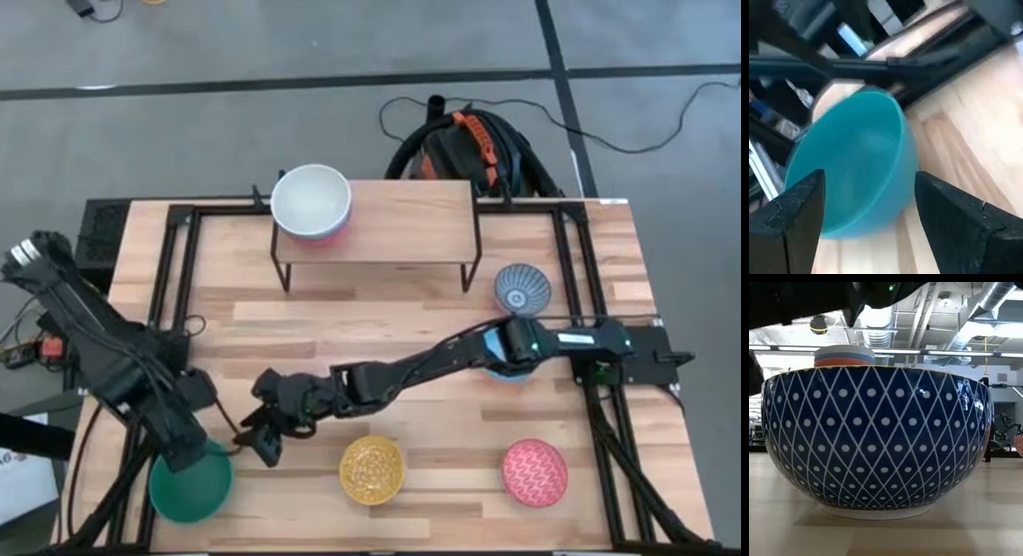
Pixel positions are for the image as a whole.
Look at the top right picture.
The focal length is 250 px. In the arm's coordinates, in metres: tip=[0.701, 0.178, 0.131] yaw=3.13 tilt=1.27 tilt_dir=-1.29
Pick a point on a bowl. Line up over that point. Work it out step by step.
Bowl: pixel (853, 171)
Spot straight below the gripper: (975, 252)
Offset right in the image: about -0.096 m
Offset up in the image: about 0.112 m
Image right, in the arm's axes = (cos(yaw), sin(yaw)) = (cos(3.13), sin(3.13)) = (-1.000, 0.012)
Image up, in the arm's axes = (-sin(yaw), cos(yaw)) = (-0.012, -1.000)
Move = offset right * image right + offset up * image up = -0.096 * (-1.000, 0.012) + 0.112 * (-0.012, -1.000) = (0.095, -0.113) m
Target = tip + move = (0.701, 0.178) + (0.095, -0.113) = (0.796, 0.065) m
Length of the move = sqrt(0.095^2 + (-0.113)^2) = 0.148 m
Lined up before moving (within 0.02 m)? 0.148 >= 0.02, so no
